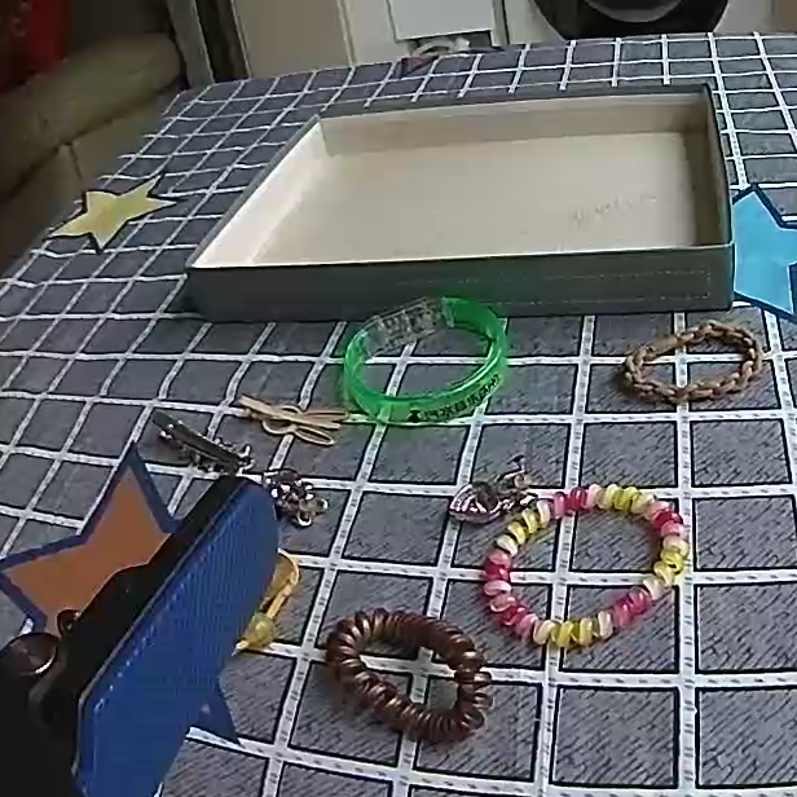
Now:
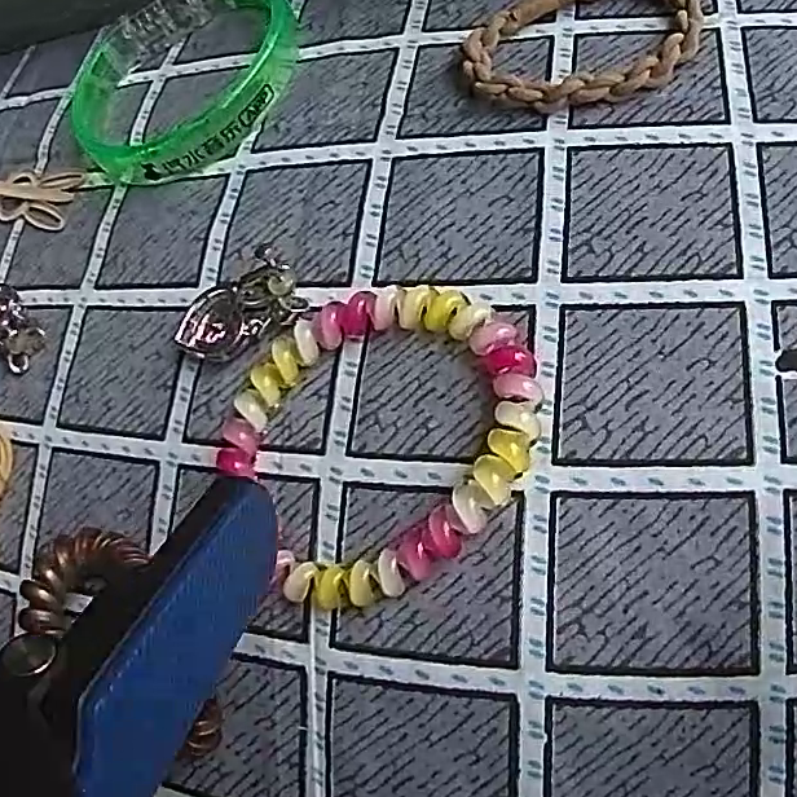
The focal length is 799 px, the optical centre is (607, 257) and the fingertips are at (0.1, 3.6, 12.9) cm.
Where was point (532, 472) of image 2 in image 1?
[682, 575]
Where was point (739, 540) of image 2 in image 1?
out of view
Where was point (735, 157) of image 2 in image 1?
[784, 425]
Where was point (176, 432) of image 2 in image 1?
[446, 562]
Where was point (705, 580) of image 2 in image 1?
[781, 623]
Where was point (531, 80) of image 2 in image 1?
[666, 385]
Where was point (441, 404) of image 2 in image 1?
[626, 545]
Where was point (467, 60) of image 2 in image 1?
[628, 373]
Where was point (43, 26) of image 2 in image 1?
[284, 310]
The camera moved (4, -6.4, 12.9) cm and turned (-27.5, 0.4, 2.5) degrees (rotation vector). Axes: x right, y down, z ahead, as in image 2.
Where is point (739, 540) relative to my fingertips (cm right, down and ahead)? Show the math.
In image 1: out of view, so can't triangulate
Depth by eye: about 13.7 cm
Right of the camera: about 2.4 cm
Down from the camera: about 5.1 cm
From the fingertips = (right, down, depth) - fingertips = (2.4, 5.1, 13.7) - (0.1, 3.6, 12.9) = (2.3, 1.5, 0.8) cm
Would the fingertips close on that exact spot? maybe
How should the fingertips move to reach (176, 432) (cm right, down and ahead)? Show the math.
In image 1: (446, 562)
Lens distortion: too large to triangulate
Depth by eye: about 15.9 cm
Right of the camera: about -9.8 cm
Down from the camera: about 4.0 cm
From the fingertips = (right, down, depth) - fingertips = (-9.8, 4.0, 15.9) - (0.1, 3.6, 12.9) = (-9.9, 0.4, 3.0) cm
Would the fingertips close on that exact spot? no
